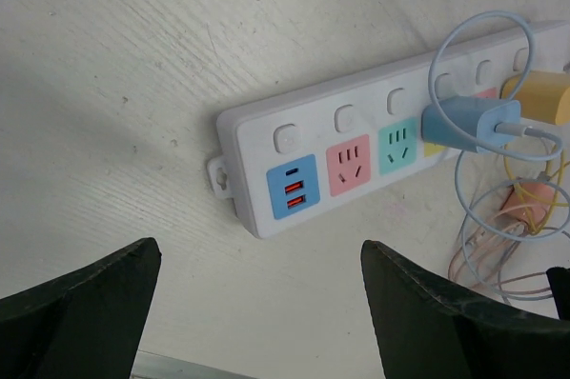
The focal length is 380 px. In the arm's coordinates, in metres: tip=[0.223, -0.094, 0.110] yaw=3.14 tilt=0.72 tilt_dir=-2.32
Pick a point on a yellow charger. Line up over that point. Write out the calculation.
Yellow charger: pixel (551, 97)
Going straight down, the gripper lands at: (184, 183)
Offset right in the image: about 0.240 m
Offset up in the image: about 0.044 m
Image right, in the arm's axes = (cos(yaw), sin(yaw)) = (cos(3.14), sin(3.14)) = (-1.000, 0.002)
Image up, in the arm's axes = (-sin(yaw), cos(yaw)) = (-0.002, -1.000)
Move = offset right * image right + offset up * image up = 0.240 * (-1.000, 0.002) + 0.044 * (-0.002, -1.000) = (-0.240, -0.044) m
Goal = tip + move = (0.223, -0.094) + (-0.240, -0.044) = (-0.017, -0.138) m
Distance to move = sqrt((-0.240)^2 + (-0.044)^2) = 0.244 m
Lined up to begin with (within 0.02 m)? 0.244 >= 0.02, so no
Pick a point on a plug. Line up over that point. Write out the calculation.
Plug: pixel (487, 119)
Going straight down, the gripper lands at: (184, 183)
Offset right in the image: about 0.165 m
Offset up in the image: about 0.036 m
Image right, in the arm's axes = (cos(yaw), sin(yaw)) = (cos(3.14), sin(3.14)) = (-1.000, 0.002)
Image up, in the arm's axes = (-sin(yaw), cos(yaw)) = (-0.002, -1.000)
Move = offset right * image right + offset up * image up = 0.165 * (-1.000, 0.002) + 0.036 * (-0.002, -1.000) = (-0.165, -0.036) m
Goal = tip + move = (0.223, -0.094) + (-0.165, -0.036) = (0.058, -0.130) m
Distance to move = sqrt((-0.165)^2 + (-0.036)^2) = 0.169 m
Lined up to begin with (within 0.02 m)? 0.169 >= 0.02, so no
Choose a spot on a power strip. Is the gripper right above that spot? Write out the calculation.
Power strip: pixel (314, 148)
Going straight down, the gripper lands at: (184, 183)
Offset right in the image: about 0.071 m
Offset up in the image: about 0.020 m
Image right, in the arm's axes = (cos(yaw), sin(yaw)) = (cos(3.14), sin(3.14)) = (-1.000, 0.002)
Image up, in the arm's axes = (-sin(yaw), cos(yaw)) = (-0.002, -1.000)
Move = offset right * image right + offset up * image up = 0.071 * (-1.000, 0.002) + 0.020 * (-0.002, -1.000) = (-0.071, -0.020) m
Goal = tip + move = (0.223, -0.094) + (-0.071, -0.020) = (0.152, -0.114) m
Distance to move = sqrt((-0.071)^2 + (-0.020)^2) = 0.074 m
Lined up (within 0.02 m)? 0.074 >= 0.02, so no
